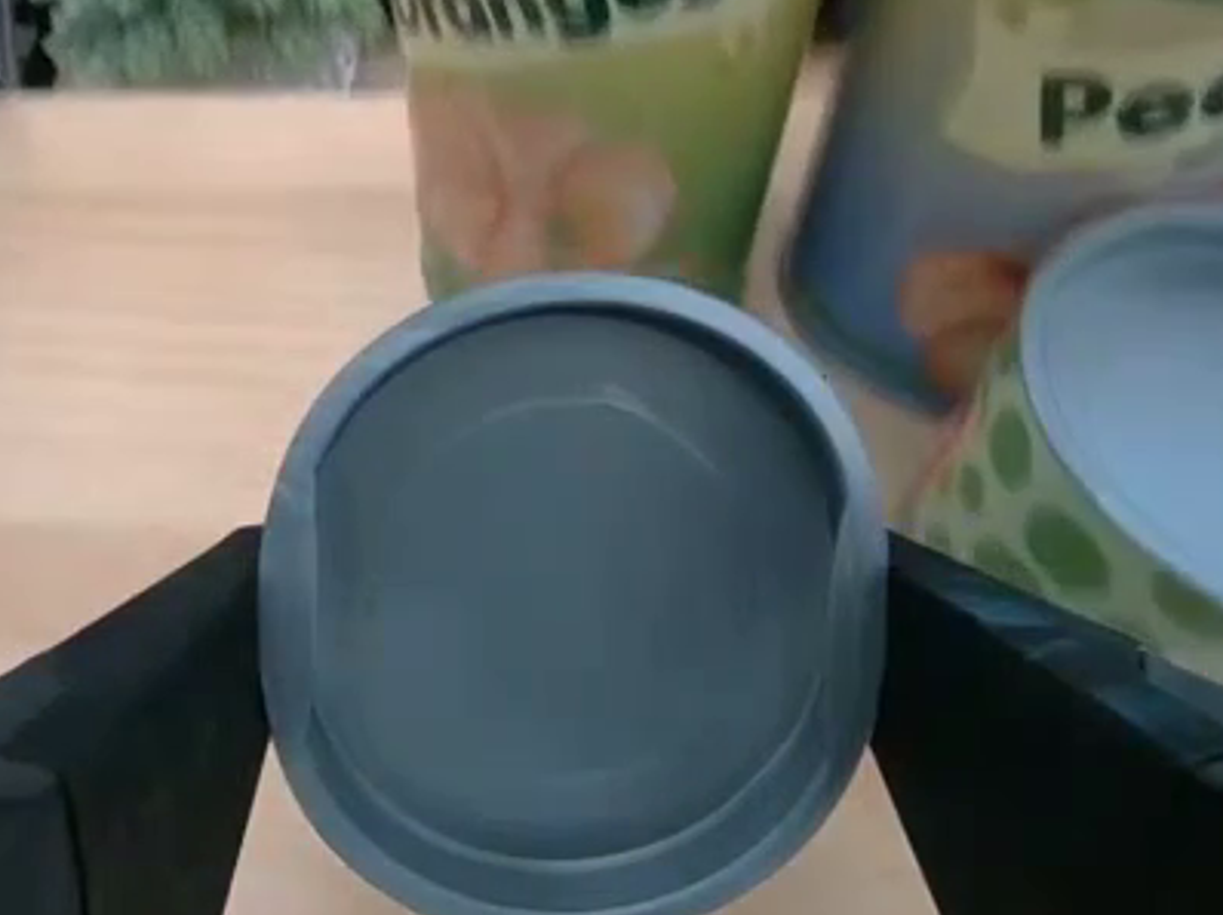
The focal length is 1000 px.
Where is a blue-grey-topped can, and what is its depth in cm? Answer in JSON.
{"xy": [576, 572], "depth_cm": 9.7}
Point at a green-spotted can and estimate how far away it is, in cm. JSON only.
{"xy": [1196, 474], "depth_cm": 12.0}
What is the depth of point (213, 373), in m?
0.20
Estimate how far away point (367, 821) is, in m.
0.09
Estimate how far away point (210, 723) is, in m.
0.08
